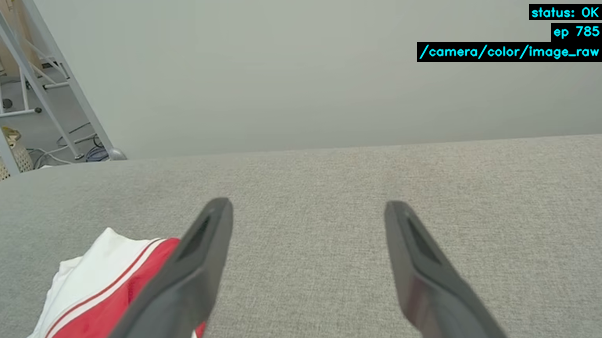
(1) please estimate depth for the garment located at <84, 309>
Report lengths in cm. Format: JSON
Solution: {"result_cm": 27.2}
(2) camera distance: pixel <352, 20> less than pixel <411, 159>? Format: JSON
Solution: {"result": false}
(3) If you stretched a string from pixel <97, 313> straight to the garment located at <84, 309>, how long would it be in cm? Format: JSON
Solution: {"result_cm": 1.4}
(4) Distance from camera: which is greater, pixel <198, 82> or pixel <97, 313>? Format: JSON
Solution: {"result": "pixel <198, 82>"}
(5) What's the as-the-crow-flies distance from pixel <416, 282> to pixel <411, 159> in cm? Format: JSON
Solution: {"result_cm": 35.0}
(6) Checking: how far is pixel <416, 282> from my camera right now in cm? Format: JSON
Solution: {"result_cm": 8.3}
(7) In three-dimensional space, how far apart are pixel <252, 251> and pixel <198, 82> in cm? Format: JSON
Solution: {"result_cm": 47.5}
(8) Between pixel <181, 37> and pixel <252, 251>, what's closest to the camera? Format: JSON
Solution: {"result": "pixel <252, 251>"}
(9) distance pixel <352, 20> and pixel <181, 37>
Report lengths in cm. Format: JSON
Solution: {"result_cm": 30.1}
